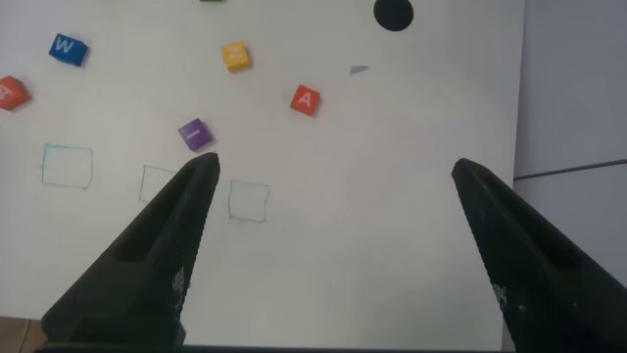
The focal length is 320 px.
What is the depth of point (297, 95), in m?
0.415
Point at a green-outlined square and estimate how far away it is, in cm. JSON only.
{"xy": [69, 161], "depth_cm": 39.4}
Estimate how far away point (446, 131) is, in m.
0.447
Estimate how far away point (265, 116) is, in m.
0.424
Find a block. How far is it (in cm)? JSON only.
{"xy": [69, 50], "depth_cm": 39.1}
